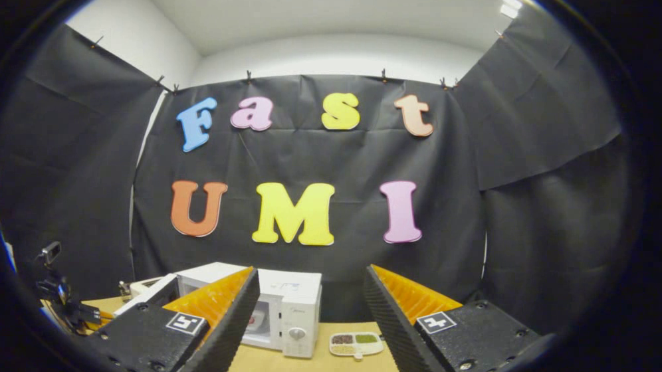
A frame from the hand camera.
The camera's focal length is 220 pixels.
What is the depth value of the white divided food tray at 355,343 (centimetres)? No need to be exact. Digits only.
50

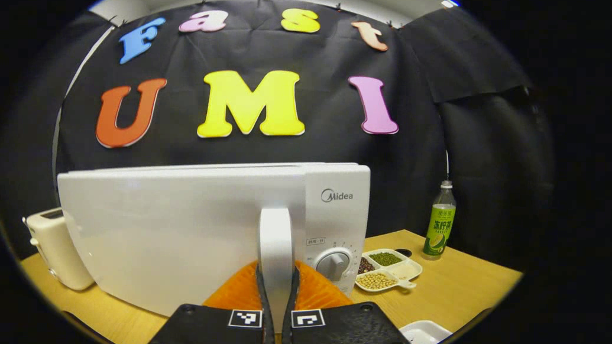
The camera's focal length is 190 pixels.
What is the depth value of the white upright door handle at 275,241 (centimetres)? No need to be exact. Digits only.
11

